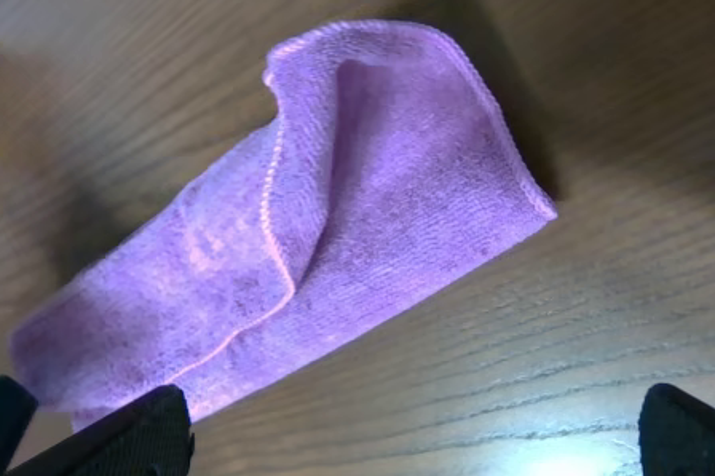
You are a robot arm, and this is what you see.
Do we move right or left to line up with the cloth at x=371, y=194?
Left
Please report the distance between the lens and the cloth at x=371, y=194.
206 millimetres
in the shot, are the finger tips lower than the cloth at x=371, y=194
Yes
